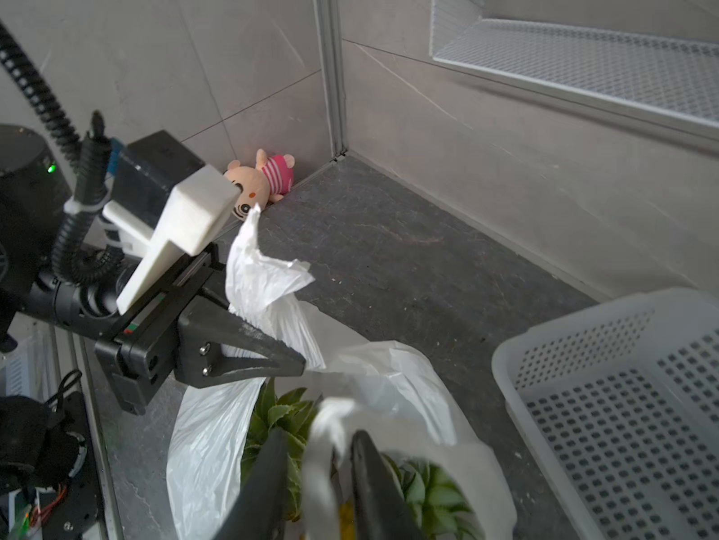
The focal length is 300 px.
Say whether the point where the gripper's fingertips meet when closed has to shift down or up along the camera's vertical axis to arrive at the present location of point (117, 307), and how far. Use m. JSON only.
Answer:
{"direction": "up", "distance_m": 0.032}

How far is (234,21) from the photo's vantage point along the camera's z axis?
0.524 m

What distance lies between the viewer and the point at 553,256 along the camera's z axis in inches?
21.64

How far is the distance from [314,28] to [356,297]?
53.4cm

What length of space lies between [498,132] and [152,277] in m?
0.526

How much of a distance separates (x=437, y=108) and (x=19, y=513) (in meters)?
0.840

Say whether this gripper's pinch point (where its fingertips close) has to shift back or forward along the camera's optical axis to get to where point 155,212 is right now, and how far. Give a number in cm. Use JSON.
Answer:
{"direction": "forward", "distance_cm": 2.5}

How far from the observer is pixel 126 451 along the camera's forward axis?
399 mm

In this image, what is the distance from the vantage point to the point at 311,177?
29.50 inches

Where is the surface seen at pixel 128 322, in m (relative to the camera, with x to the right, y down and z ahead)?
(-0.124, 0.026, 0.147)

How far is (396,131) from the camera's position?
26.18 inches

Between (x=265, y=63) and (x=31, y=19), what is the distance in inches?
13.98

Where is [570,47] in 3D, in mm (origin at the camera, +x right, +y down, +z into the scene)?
(219, -219, 350)

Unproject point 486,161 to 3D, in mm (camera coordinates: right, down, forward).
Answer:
(213, -173, 549)

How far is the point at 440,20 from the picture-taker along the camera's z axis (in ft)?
1.222

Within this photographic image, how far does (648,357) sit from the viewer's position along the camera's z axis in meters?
0.429

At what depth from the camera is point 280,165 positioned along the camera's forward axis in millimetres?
680

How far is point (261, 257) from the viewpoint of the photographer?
0.378 ft

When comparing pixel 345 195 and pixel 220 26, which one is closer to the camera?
pixel 220 26

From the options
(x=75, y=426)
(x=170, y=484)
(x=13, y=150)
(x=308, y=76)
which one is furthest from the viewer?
(x=308, y=76)

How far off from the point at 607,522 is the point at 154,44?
2.788 feet

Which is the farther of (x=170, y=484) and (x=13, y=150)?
(x=170, y=484)

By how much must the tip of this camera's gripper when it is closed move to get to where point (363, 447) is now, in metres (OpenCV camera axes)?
(0.012, -0.005, -0.011)

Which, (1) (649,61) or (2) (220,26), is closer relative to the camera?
(1) (649,61)

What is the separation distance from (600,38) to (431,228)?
32.3 centimetres

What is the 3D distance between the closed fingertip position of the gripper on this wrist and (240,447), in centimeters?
12.8

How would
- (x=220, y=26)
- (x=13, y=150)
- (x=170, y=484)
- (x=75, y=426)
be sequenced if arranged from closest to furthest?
(x=13, y=150) < (x=170, y=484) < (x=75, y=426) < (x=220, y=26)
